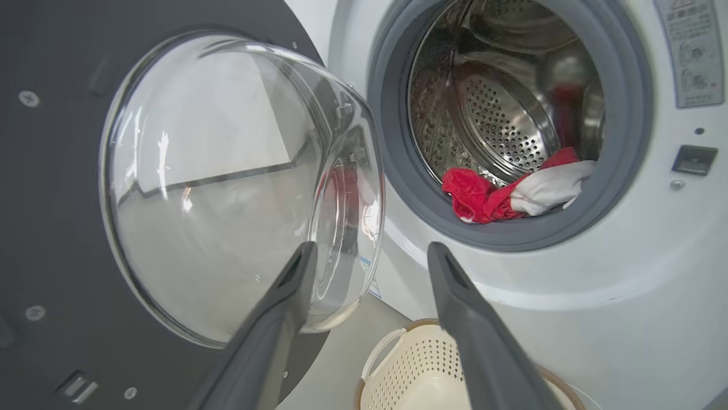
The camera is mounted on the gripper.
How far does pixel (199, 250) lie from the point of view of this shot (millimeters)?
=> 195 mm.
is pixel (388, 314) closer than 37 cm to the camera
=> No.
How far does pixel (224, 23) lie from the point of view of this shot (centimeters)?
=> 22.3 cm.
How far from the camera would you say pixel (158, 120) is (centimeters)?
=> 17.2 cm.
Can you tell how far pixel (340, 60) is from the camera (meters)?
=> 0.421 m.
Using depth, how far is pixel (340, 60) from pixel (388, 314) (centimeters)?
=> 55.9 cm.
